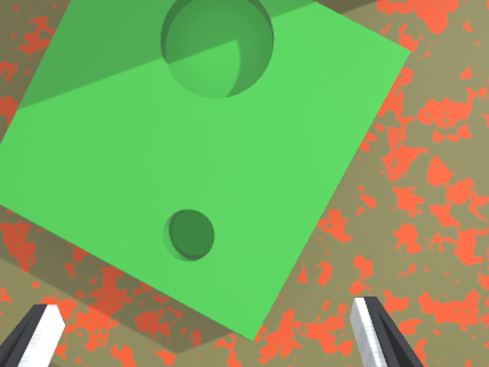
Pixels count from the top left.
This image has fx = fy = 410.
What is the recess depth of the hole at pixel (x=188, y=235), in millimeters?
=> 15 mm
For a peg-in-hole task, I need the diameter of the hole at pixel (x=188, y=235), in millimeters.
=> 19 mm
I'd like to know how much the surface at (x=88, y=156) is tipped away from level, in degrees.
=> 0°
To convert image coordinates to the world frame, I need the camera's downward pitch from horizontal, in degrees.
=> 87°
